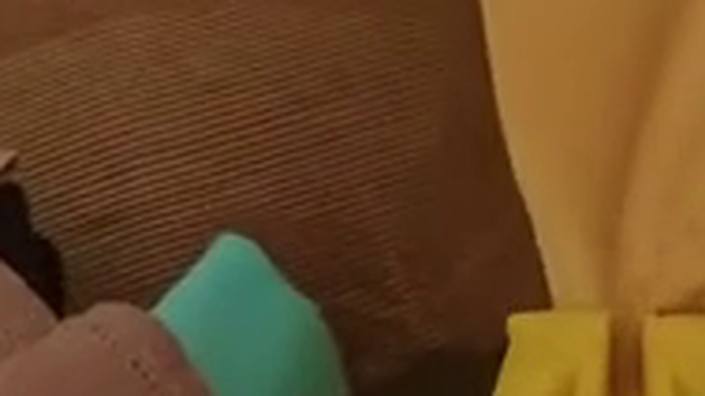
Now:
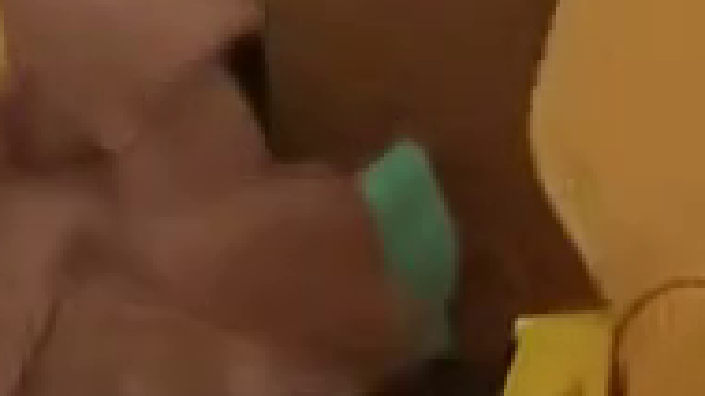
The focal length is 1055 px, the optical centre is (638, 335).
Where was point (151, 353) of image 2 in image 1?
out of view
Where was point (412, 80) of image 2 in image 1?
[233, 166]
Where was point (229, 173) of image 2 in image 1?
out of view
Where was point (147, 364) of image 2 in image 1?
out of view
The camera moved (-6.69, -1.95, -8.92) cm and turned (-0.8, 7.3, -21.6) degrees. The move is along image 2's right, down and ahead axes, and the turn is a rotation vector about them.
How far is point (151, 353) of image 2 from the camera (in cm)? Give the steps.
In image 1: out of view, so can't triangulate
Depth by eye ≈ 26.6 cm
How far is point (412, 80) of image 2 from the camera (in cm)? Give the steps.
In image 1: (233, 166)
Lens distortion: too large to triangulate
Depth by eye ≈ 45.3 cm
